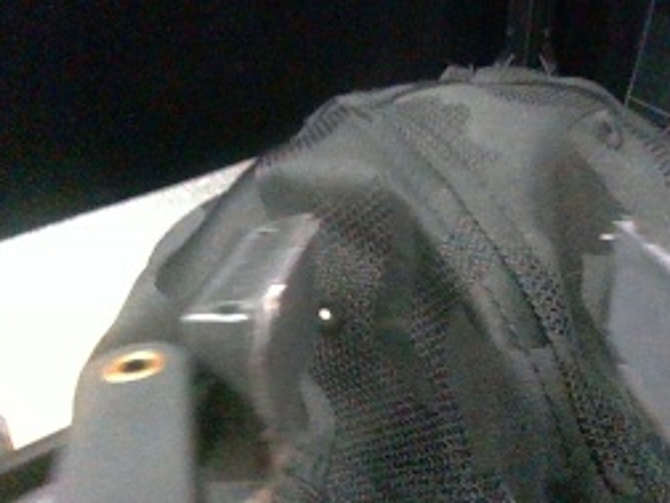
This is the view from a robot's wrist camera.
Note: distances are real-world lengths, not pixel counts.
The direct distance between the spot at x=134, y=182 and the spot at x=227, y=129 works out to 22 cm.
The spot at x=594, y=65 has a depth from the camera of 141 cm.
Looking through the camera, the spot at x=320, y=78 is about 131 cm away.
Of the spot at x=107, y=51 and the spot at x=227, y=129, the lower depth value goes to the spot at x=107, y=51.
The z-distance from the camera to the spot at x=445, y=54 is 141 cm.
The distance from the spot at x=445, y=54 to the spot at x=320, y=78 is 34 cm.
